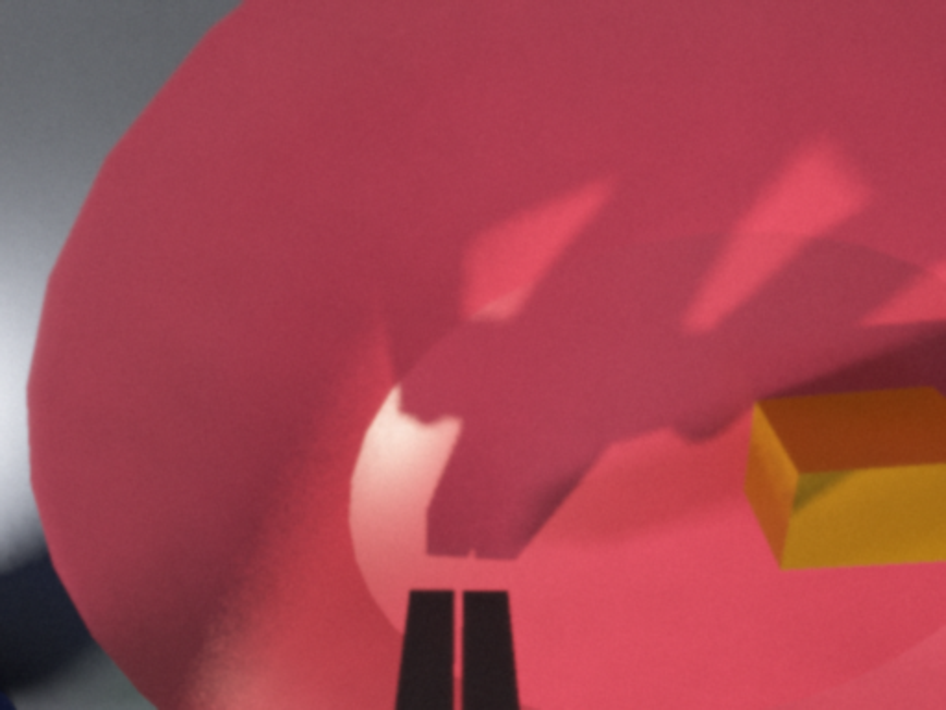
Looking down the gripper's axis, how far ahead of the tips is the plate at column 496, row 348? Use a full sentence. The forward distance from the fingertips along the gripper's axis to the plate at column 496, row 348 is 1.6 cm.
so is the block at column 850, row 477 left of the tool tip or what
(Y/N) N
Which is closest to the pincers, pixel column 747, row 418 or pixel column 808, row 233? Use a full sentence. Of pixel column 808, row 233 and pixel column 747, row 418, the fingertips are closer to pixel column 747, row 418.
